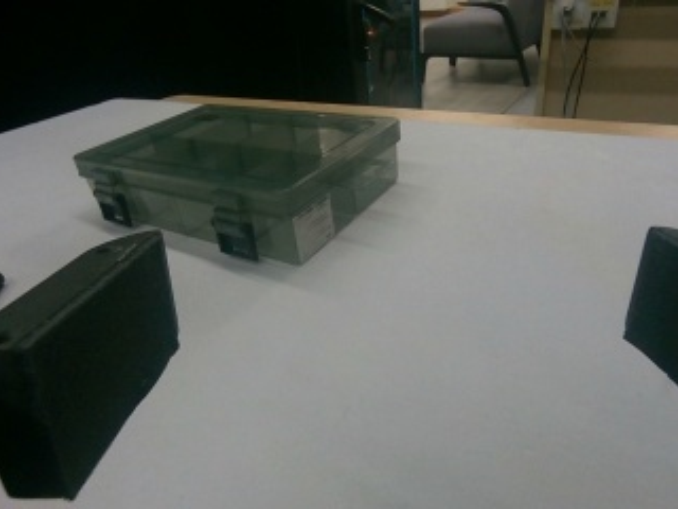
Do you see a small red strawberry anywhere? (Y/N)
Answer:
N
